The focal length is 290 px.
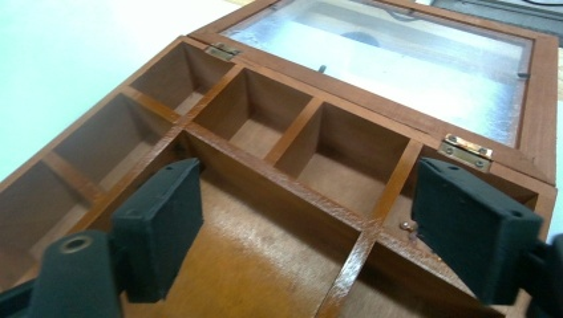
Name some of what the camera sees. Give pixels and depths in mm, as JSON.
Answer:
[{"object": "lid", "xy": [391, 60], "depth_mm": 263}, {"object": "box", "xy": [279, 125], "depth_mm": 230}]

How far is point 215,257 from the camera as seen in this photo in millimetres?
184

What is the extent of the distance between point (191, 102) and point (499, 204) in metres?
0.235

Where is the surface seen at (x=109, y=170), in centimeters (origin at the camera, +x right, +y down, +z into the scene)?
(-13.2, 0.8, 22.2)

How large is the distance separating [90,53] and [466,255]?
14.72 inches

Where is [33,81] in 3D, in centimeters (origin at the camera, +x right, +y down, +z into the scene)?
(-25.3, -8.1, 29.4)

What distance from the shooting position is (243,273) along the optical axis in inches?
7.02

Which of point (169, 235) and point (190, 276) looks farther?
point (190, 276)

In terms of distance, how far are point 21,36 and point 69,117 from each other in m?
0.163

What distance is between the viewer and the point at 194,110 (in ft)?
0.606

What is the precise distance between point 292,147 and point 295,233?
0.190ft

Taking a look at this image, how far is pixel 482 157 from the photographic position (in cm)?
15.3

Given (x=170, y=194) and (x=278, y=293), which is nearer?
(x=170, y=194)

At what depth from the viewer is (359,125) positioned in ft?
0.583

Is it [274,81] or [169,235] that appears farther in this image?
[274,81]

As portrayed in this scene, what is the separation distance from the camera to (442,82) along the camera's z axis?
23.8 cm

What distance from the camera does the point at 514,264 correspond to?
0.067 m

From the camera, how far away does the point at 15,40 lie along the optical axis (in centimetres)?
33.0
